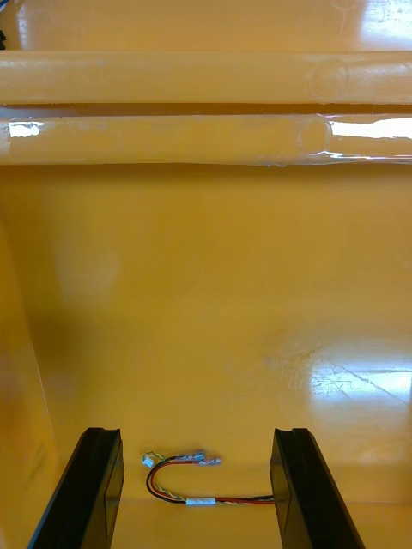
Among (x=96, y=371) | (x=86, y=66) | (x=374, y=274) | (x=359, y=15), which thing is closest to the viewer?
(x=86, y=66)

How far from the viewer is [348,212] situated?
18.5 centimetres

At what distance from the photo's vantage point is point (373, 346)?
0.22 metres

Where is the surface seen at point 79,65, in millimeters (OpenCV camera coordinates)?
(-38, -67, 107)

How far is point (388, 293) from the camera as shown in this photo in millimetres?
203

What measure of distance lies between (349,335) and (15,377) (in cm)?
20.7

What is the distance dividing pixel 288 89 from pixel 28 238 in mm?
157

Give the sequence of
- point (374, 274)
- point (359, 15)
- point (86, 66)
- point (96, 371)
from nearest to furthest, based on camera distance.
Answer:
point (86, 66), point (359, 15), point (374, 274), point (96, 371)

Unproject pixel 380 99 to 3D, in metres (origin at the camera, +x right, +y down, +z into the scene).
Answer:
(0.059, -0.057, 0.108)

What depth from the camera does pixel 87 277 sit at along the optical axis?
0.661 ft

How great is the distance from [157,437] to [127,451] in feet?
0.09

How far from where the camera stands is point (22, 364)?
208mm

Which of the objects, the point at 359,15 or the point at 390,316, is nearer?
the point at 359,15

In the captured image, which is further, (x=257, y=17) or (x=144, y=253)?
(x=144, y=253)

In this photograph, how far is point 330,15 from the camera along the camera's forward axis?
0.503ft

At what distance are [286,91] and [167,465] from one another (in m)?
0.26

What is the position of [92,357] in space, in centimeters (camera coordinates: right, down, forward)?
(-7.0, 5.5, 22.3)

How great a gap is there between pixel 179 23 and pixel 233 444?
26.4 cm

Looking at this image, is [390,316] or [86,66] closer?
[86,66]

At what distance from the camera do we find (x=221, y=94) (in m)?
0.11

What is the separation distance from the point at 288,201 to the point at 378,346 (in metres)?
0.12

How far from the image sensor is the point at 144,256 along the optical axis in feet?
0.64

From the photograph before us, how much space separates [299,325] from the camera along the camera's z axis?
212mm
